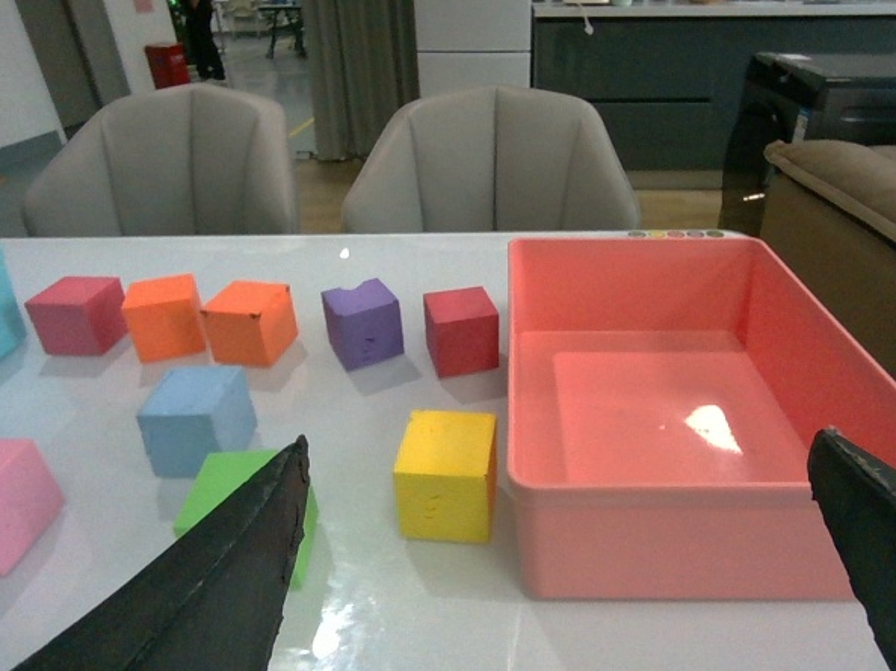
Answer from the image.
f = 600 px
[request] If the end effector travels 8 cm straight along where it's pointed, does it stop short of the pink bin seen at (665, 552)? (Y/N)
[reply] Y.
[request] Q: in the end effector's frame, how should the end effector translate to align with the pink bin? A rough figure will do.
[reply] Roughly 9 cm to the right and 21 cm down.
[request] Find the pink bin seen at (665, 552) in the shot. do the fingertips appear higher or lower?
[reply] The fingertips are higher in the shot.
